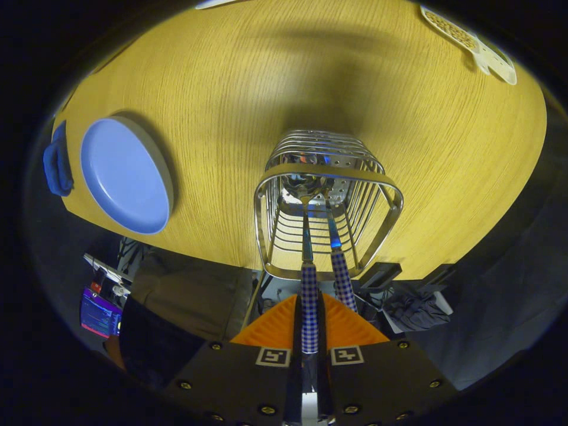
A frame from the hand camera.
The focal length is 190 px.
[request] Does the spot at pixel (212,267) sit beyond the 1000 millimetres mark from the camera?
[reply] no
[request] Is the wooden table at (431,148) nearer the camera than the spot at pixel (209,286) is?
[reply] yes
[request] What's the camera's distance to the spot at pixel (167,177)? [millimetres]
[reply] approximately 196 millimetres
